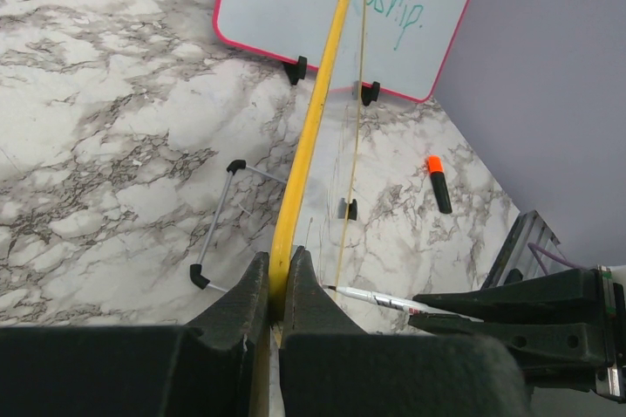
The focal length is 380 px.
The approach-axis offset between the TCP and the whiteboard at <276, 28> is 43cm.
